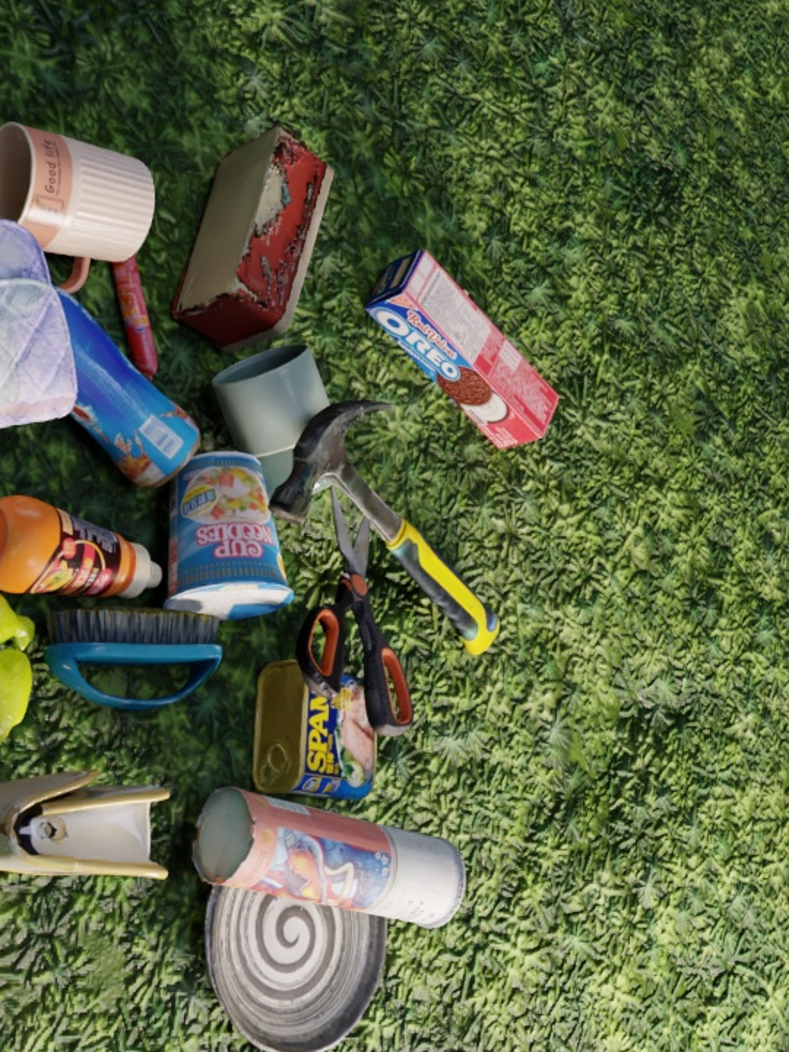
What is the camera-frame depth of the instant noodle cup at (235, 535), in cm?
100.8
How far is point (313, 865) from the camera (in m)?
0.96
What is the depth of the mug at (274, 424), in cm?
106.9
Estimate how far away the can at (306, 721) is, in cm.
104.9
